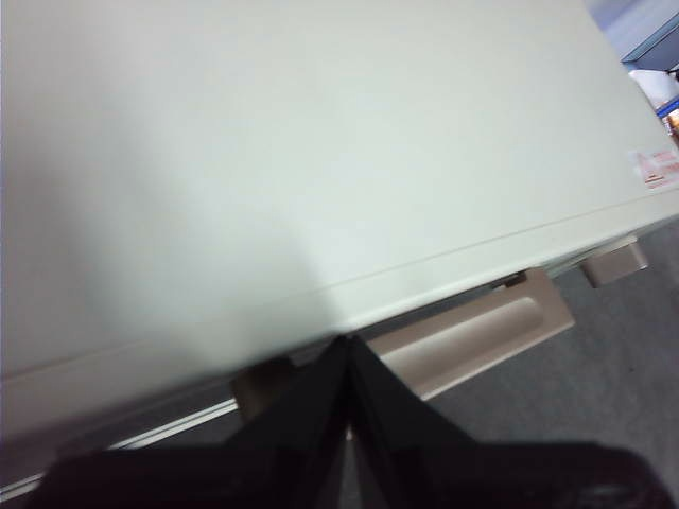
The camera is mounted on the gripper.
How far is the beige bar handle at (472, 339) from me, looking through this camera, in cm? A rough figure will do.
approximately 17 cm
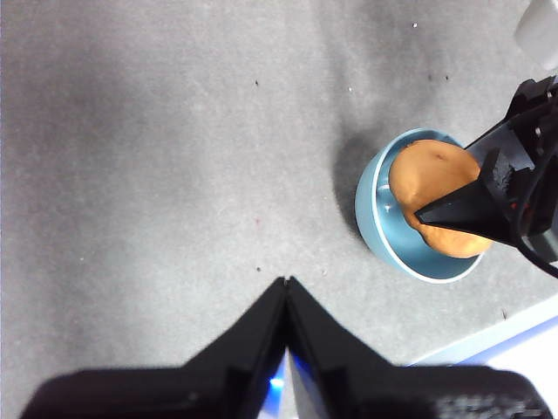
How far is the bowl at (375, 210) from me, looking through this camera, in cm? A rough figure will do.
approximately 28 cm
